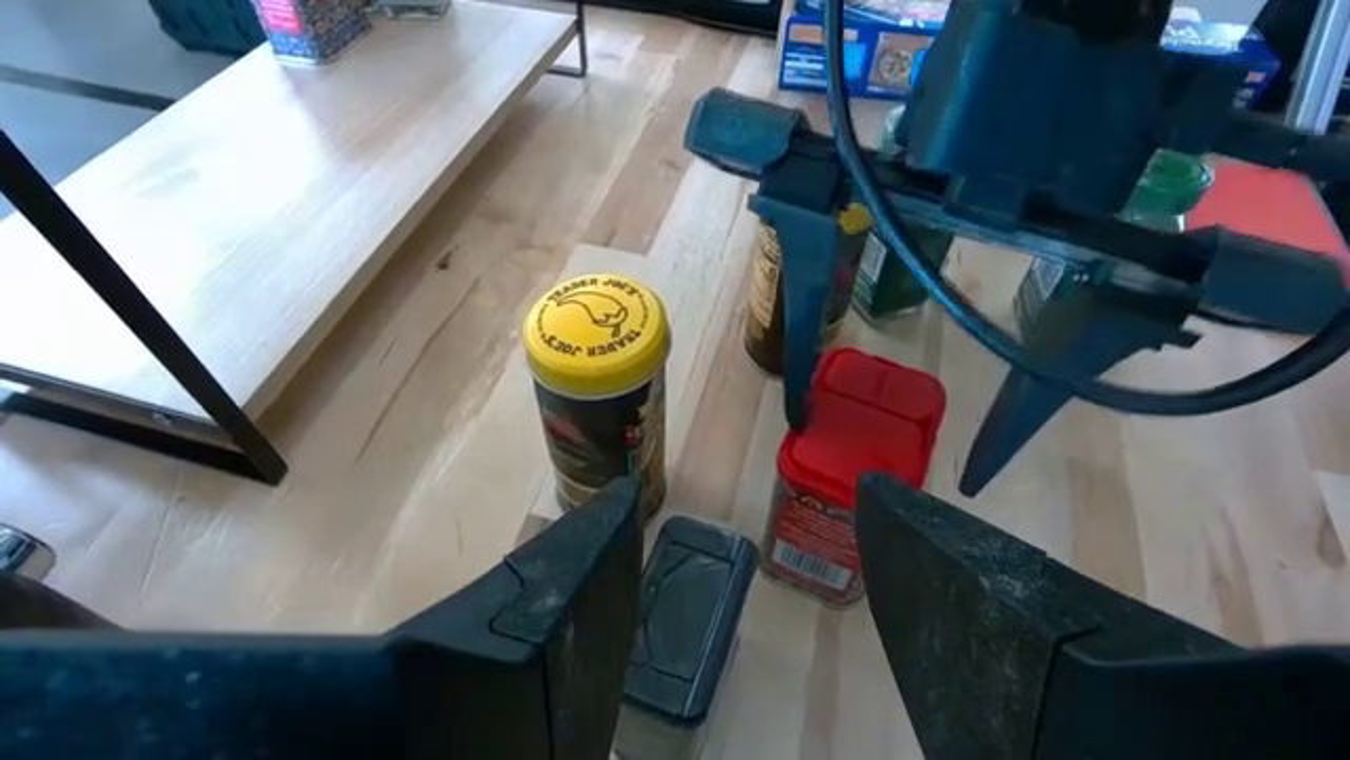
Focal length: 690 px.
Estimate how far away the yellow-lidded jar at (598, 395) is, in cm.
23.9
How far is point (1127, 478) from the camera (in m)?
0.325
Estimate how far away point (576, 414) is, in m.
0.233
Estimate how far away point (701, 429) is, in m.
0.336
